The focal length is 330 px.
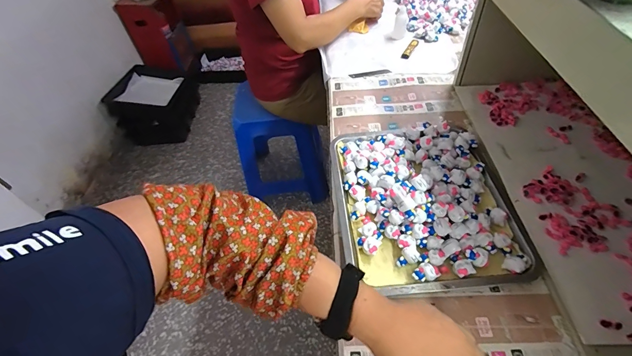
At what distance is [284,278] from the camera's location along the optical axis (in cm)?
29.9

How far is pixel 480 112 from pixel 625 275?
1.157 feet

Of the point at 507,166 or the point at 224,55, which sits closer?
the point at 507,166

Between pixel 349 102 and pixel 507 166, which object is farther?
pixel 349 102

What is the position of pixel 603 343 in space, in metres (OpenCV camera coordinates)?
(0.329, 0.189, 0.372)

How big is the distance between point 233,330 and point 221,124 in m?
1.236

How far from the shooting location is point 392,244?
1.600 feet

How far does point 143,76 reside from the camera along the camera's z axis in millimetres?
2094

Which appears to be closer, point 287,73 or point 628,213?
point 628,213

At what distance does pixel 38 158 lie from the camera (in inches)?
63.22

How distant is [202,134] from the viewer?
196.4 centimetres

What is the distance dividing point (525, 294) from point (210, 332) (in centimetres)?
104.2

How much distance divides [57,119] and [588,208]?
2067 millimetres

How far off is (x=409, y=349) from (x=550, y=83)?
67.9 centimetres

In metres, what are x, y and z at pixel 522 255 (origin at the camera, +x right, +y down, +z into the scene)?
(0.283, 0.106, 0.447)

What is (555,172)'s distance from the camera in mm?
535

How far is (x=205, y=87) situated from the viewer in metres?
2.281

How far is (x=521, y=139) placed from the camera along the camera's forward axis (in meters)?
0.593

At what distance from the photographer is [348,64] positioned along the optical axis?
2.751 ft

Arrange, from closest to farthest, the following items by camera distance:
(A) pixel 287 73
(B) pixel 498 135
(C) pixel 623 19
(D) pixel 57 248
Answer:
1. (D) pixel 57 248
2. (C) pixel 623 19
3. (B) pixel 498 135
4. (A) pixel 287 73

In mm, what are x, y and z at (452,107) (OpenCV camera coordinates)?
(289, -150, 690)

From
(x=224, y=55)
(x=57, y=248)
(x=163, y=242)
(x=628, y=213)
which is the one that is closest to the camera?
(x=57, y=248)

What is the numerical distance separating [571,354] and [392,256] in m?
0.230
